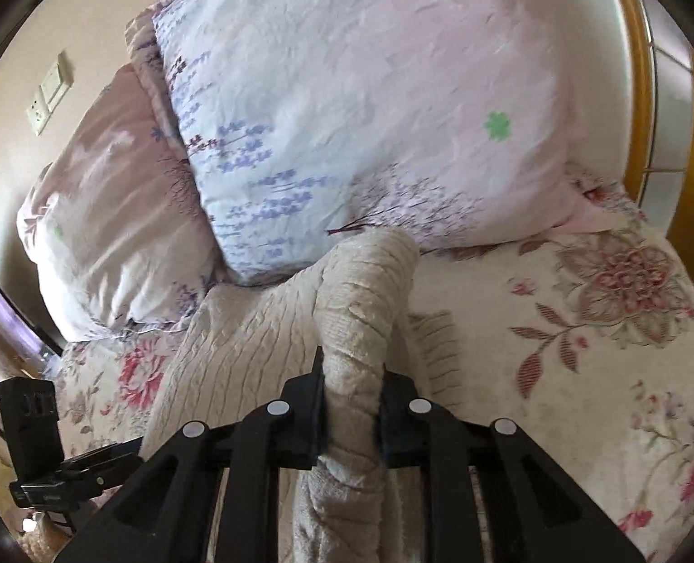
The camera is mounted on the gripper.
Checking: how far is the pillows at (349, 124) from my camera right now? Maybe 19 cm.
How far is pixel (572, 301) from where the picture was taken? Roughly 19 cm.
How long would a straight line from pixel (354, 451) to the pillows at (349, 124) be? About 21 cm apart.
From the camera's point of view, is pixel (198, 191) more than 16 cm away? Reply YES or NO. YES
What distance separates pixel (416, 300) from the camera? Roughly 25 cm from the viewpoint.
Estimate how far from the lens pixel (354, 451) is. It's about 8 cm away.
